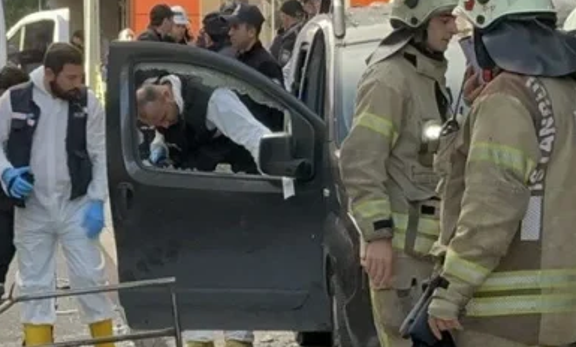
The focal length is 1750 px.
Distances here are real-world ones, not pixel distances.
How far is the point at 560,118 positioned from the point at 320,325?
3613 mm

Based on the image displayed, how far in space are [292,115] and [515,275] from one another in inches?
130

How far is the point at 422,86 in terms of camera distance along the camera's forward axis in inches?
243

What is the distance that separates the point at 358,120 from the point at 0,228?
196 inches

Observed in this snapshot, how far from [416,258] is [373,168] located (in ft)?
1.14

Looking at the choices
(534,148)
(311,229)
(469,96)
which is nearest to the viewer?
(534,148)

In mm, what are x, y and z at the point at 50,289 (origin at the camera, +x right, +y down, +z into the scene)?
(-1276, 623, 9459)

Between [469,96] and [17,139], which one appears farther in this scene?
[17,139]

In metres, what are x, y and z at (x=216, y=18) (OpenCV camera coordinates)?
(-0.46, -0.99, 11.22)

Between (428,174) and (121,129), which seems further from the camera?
(121,129)

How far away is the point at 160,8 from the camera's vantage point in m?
13.4

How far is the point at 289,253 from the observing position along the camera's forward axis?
27.3ft

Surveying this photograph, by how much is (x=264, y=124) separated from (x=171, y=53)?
82 centimetres

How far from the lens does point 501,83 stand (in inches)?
189

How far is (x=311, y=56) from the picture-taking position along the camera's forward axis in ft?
29.3

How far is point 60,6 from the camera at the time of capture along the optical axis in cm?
4535

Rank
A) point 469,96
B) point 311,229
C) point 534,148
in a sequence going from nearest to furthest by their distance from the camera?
point 534,148 → point 469,96 → point 311,229

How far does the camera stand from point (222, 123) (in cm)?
886

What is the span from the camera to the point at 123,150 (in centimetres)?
849

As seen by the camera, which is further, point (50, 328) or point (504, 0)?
point (50, 328)

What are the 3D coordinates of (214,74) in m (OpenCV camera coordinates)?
(-0.35, -0.48, 8.42)

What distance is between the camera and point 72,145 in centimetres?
941

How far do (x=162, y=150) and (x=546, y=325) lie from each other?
14.9 feet
